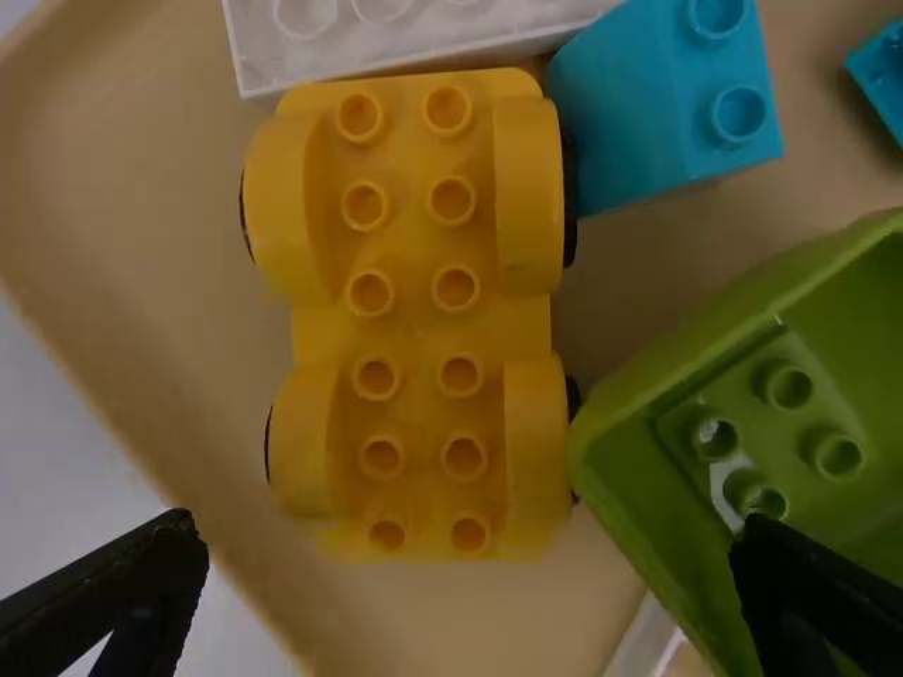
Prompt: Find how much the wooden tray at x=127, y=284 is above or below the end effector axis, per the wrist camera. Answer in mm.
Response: On the wrist cam picture, the wooden tray at x=127, y=284 is away from where the fingers aim, vertically, by 27 millimeters up.

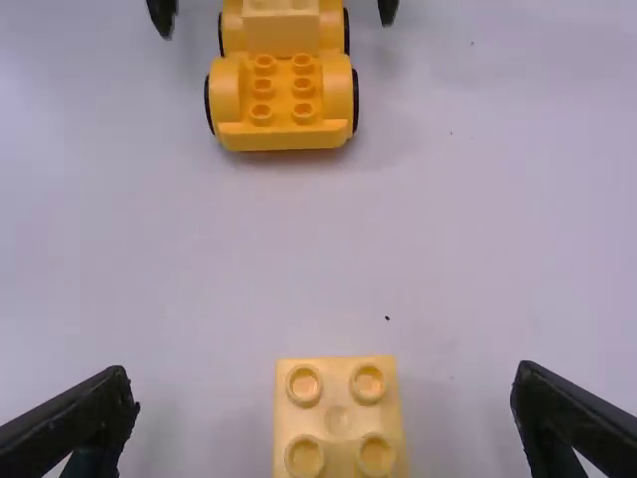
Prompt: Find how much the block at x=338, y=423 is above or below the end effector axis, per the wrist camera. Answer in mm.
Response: On the wrist cam picture, the block at x=338, y=423 is away from where the fingers aim, vertically, by 7 millimeters down.

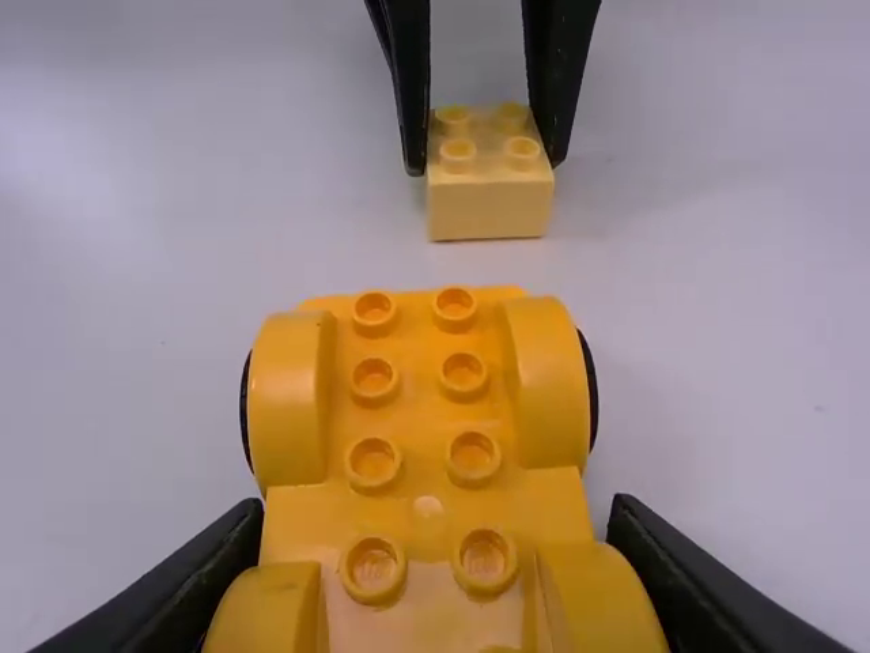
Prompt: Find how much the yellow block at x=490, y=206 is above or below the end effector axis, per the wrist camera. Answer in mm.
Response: On the wrist cam picture, the yellow block at x=490, y=206 is away from where the fingers aim, vertically, by 42 millimeters up.

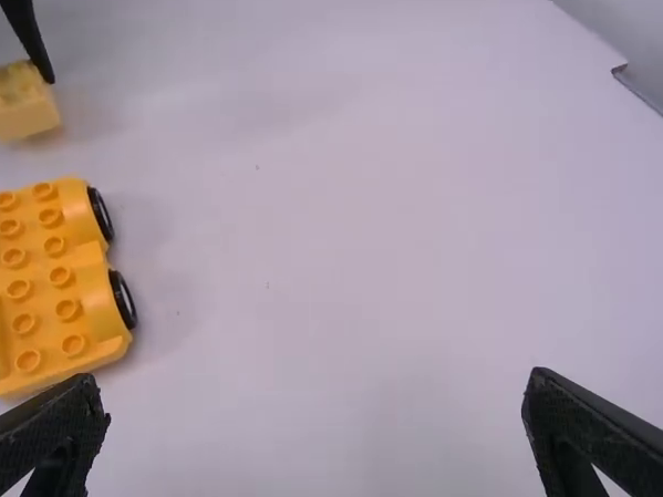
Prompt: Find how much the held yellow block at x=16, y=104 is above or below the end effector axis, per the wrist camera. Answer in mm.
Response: On the wrist cam picture, the held yellow block at x=16, y=104 is away from where the fingers aim, vertically, by 37 millimeters up.

